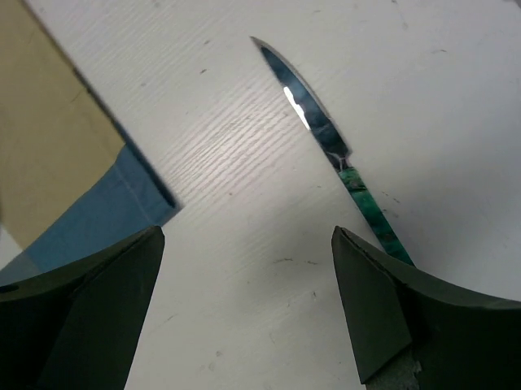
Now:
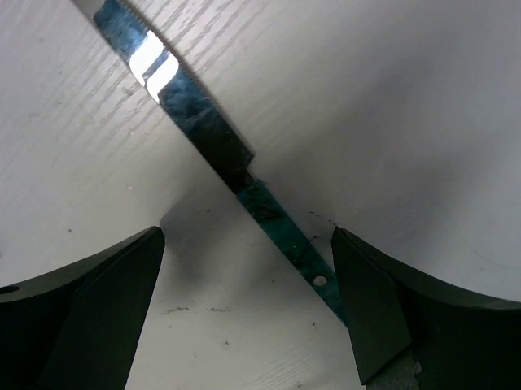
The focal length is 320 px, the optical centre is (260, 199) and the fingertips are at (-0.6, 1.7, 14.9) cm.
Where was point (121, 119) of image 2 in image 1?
[279, 128]
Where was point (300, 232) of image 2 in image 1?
[375, 203]
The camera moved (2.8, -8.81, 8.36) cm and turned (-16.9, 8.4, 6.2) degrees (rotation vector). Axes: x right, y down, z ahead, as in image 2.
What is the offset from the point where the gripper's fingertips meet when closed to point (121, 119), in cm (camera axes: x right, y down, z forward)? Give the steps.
In image 1: (279, 128)
Lens distortion: small
With the camera's turn undone = (279, 128) rotated by (16.9, -8.4, -6.2) degrees = (217, 19)
Disparity in y = 19 − 119 = -100 px
Pixels from centre = 19 − 199 = -180 px
Depth = (focal length × move down − pixels from centre × move ahead) ÷ disparity = (320 × (-8.81) − (-180) × 8.36) ÷ (-100) = (-2819.2 − (-1504.8)) ÷ (-100) = -1314.4 ÷ (-100) = 13.1 cm
Right of the camera = (x − centre x) × depth ÷ focal length = (121 − 260) × 13.1 ÷ 320 = -5.7 cm
Down from the camera = (y − centre y) × depth ÷ focal length = (119 − 199) × 13.1 ÷ 320 = -3.3 cm
From the fingertips = (right, down, depth) − fingertips = (-5.7, -3.3, 13.1) − (-0.6, 1.7, 14.9) = (-5.1, -5.0, -1.8) cm
Would the fingertips close on that exact spot? no
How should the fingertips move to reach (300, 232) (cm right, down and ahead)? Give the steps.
In image 1: (375, 203)
Lens distortion: small
With the camera's turn undone = (375, 203) rotated by (16.9, -8.4, -6.2) degrees = (323, 98)
Disparity in y = 98 − 232 = -134 px
Pixels from centre = 98 − 199 = -101 px
Depth = (focal length × move down − pixels from centre × move ahead) ÷ disparity = (320 × (-8.81) − (-101) × 8.36) ÷ (-134) = (-2819.2 − (-844.36)) ÷ (-134) = -1974.84 ÷ (-134) = 14.7 cm
Right of the camera = (x − centre x) × depth ÷ focal length = (300 − 260) × 14.7 ÷ 320 = 1.8 cm
Down from the camera = (y − centre y) × depth ÷ focal length = (232 − 199) × 14.7 ÷ 320 = 1.5 cm
From the fingertips = (right, down, depth) − fingertips = (1.8, 1.5, 14.7) − (-0.6, 1.7, 14.9) = (2.4, -0.2, -0.2) cm
Would the fingertips close on that exact spot? maybe
